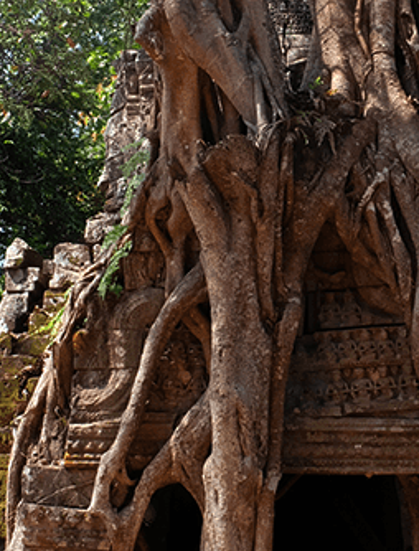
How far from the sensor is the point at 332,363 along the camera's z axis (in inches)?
208

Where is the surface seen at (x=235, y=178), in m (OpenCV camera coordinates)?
(0.11, -0.40, 5.10)

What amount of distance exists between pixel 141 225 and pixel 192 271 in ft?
1.18

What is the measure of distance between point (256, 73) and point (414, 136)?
736 mm

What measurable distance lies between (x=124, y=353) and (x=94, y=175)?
8.06 m

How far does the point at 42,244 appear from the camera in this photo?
42.1 feet

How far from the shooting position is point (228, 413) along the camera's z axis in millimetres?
4961

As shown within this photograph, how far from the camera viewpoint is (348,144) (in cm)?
526

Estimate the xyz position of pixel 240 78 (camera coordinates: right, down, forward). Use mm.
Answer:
(129, -842, 5206)

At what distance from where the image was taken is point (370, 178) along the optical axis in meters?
5.22

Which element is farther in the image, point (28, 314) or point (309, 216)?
point (28, 314)

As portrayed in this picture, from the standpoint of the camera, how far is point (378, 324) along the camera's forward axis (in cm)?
529

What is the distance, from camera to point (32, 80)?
6943 mm

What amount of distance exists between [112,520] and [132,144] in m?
2.12

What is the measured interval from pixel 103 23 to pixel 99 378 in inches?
296

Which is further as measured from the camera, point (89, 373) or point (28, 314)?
point (28, 314)

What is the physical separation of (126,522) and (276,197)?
147cm

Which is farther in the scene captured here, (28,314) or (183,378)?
(28,314)

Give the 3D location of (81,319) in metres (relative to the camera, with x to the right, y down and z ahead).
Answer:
(-0.56, 0.19, 5.48)

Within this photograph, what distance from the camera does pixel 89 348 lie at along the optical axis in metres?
5.46

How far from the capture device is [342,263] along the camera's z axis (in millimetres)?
5457
